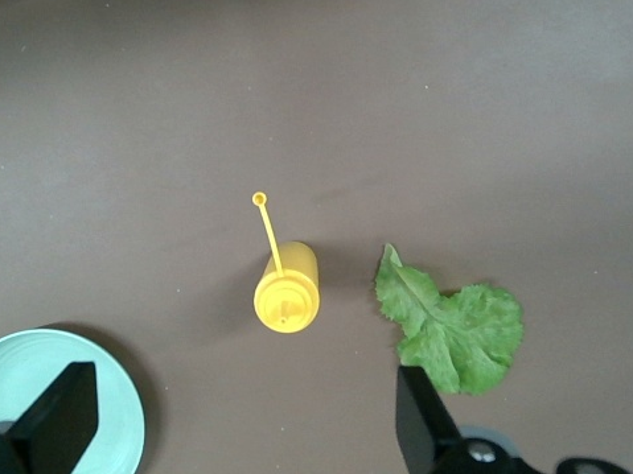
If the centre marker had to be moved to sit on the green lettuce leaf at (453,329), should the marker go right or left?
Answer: Right
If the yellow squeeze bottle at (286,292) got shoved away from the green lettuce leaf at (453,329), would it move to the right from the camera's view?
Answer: No
